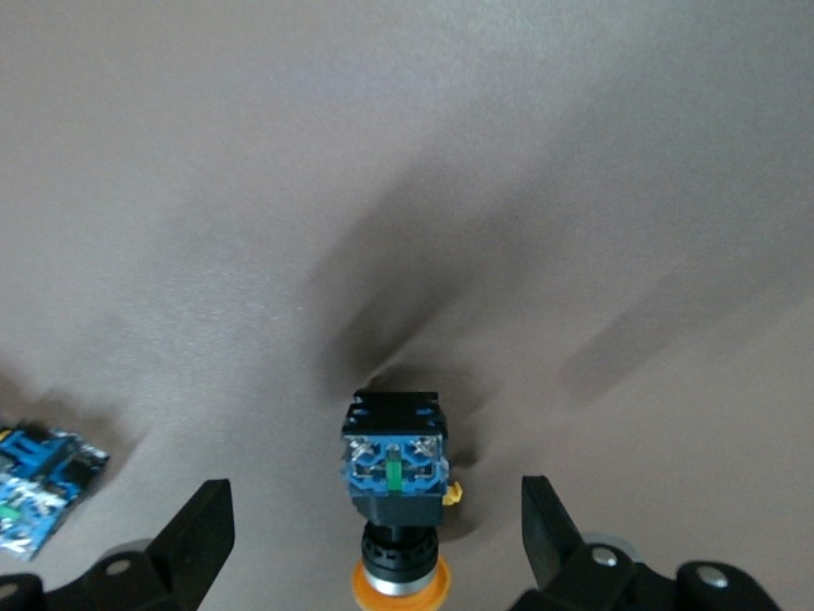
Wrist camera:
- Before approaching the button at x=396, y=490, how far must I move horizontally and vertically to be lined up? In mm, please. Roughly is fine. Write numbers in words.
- Right: six millimetres, down: two millimetres.
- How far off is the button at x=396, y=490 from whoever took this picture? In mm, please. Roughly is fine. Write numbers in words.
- One hundred sixty-five millimetres.
